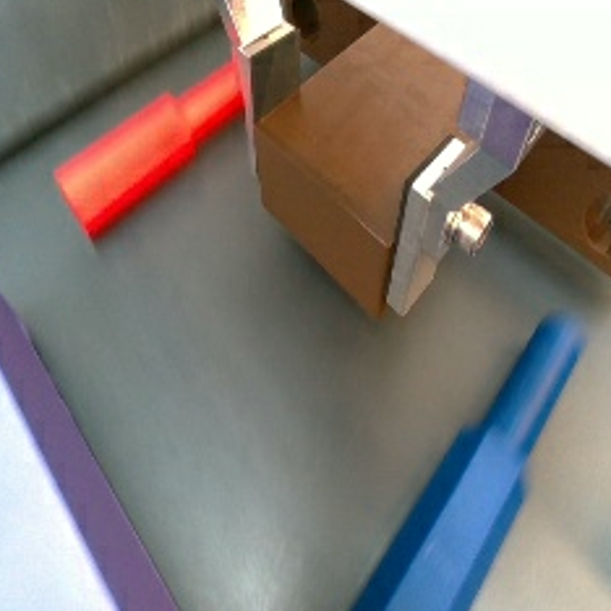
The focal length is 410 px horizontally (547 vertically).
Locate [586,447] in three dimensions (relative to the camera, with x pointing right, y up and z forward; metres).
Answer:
(0.094, -0.036, 0.135)

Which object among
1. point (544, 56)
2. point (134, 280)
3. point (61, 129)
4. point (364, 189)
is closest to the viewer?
point (544, 56)

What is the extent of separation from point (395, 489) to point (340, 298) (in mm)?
57

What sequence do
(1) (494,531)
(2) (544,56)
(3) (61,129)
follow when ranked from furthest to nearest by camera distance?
(3) (61,129) → (1) (494,531) → (2) (544,56)

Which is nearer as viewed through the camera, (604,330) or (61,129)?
(604,330)

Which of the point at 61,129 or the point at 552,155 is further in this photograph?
the point at 61,129

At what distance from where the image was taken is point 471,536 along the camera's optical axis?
4.15 inches

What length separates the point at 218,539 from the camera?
12.5 cm

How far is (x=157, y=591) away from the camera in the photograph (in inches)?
4.07

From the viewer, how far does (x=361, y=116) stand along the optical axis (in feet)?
0.502

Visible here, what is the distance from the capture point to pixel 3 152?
0.643 ft

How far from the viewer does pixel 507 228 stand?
175 millimetres

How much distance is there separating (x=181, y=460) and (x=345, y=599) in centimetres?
6.1

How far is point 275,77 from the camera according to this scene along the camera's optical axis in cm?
15.1

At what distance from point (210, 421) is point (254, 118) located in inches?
3.39

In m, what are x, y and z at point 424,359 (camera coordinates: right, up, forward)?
(0.044, -0.015, 0.150)

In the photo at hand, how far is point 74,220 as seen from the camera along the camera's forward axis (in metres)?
0.181

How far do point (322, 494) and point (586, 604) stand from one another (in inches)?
3.09

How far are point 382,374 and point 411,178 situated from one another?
0.184ft

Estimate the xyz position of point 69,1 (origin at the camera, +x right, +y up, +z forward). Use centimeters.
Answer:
(-11.7, 11.3, 20.0)

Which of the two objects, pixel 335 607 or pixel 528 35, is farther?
pixel 335 607

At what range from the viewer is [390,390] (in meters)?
0.145

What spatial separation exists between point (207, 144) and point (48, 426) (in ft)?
0.427
